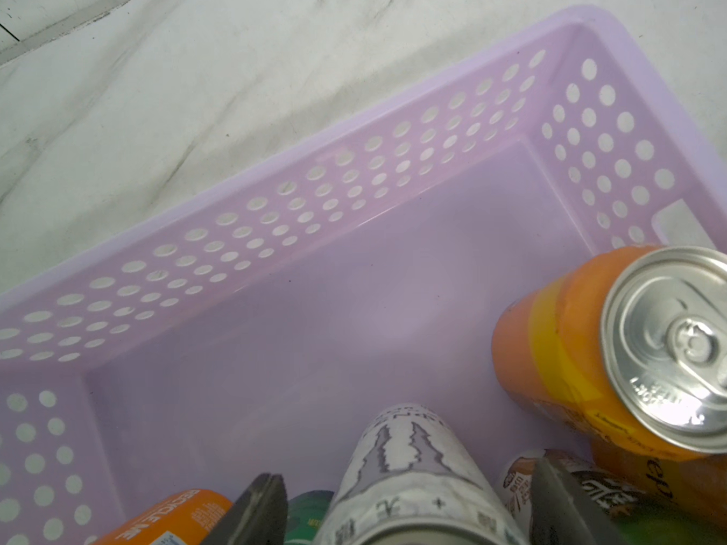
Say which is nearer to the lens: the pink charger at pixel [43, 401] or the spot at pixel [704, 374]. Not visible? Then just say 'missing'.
missing
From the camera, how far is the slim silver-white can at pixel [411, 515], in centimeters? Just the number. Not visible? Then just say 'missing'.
6.8
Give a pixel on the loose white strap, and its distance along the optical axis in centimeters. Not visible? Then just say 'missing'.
missing
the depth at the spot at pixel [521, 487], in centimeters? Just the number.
15.9
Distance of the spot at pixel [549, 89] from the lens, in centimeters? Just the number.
18.6
